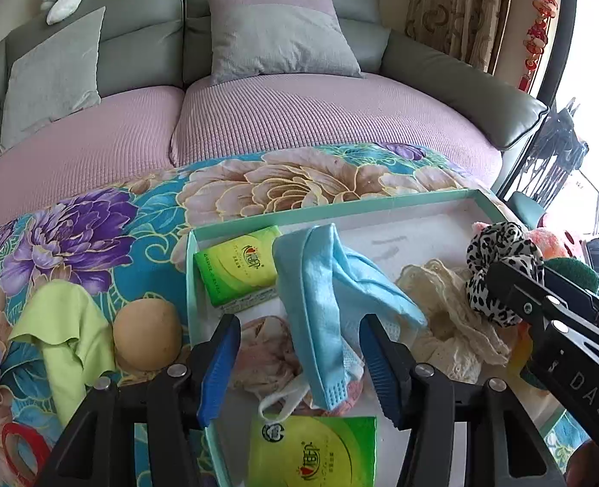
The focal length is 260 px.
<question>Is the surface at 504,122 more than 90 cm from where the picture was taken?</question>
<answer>nope</answer>
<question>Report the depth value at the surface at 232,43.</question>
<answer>49.7 cm.</answer>
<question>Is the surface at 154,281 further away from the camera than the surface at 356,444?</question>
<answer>yep</answer>
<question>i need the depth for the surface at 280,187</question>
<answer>Its depth is about 26.1 cm.</answer>
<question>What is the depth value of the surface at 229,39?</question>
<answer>Depth: 49.6 cm.</answer>
